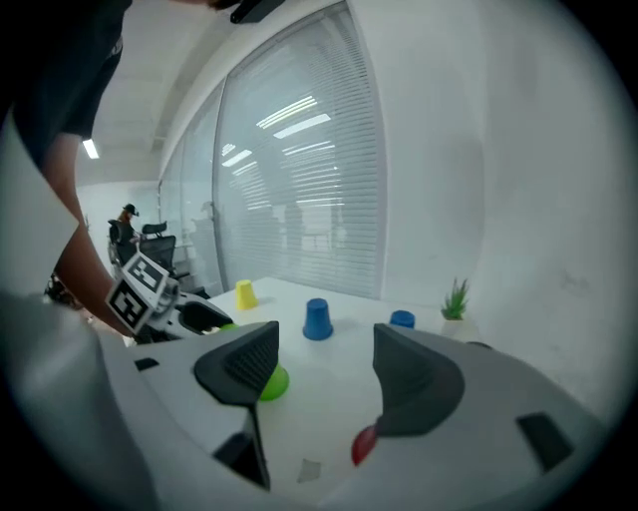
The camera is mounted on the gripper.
pixel (256, 150) z-depth (meters):
0.640
range to pixel (323, 225) (meters):
0.550
farther of pixel (254, 118) and pixel (375, 278):
pixel (254, 118)
pixel (343, 155) camera depth (meters):
0.462
pixel (248, 146) observed depth (meters):
0.661
depth to pixel (304, 169) (meters):
0.541
pixel (254, 118) ↔ pixel (343, 155) distance (meters):
0.610
